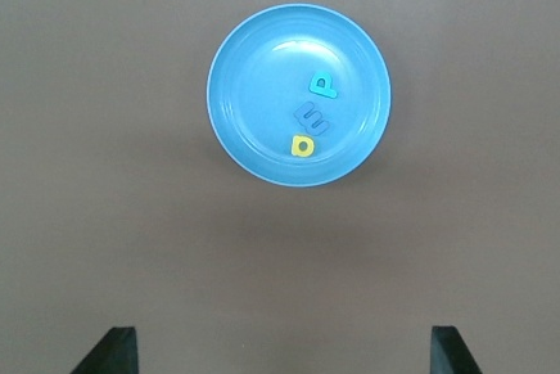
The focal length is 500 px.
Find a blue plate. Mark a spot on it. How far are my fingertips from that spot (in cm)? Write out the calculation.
Where the fingertips would meet: at (286, 337), depth ≈ 16.4 cm
Blue plate: at (297, 79), depth ≈ 54.8 cm
Ahead = object depth - fingertip depth = 54.8 - 16.4 = 38.4 cm
Right of the fingertips ≈ -1.2 cm
Down from the fingertips ≈ -14.0 cm
Total distance = √(ahead² + right² + down²) = √(38.4² + (-1.2)² + (-14.0)²) = 40.9 cm
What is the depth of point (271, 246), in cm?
59.6
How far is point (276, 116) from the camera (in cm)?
55.5
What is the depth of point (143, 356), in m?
0.627
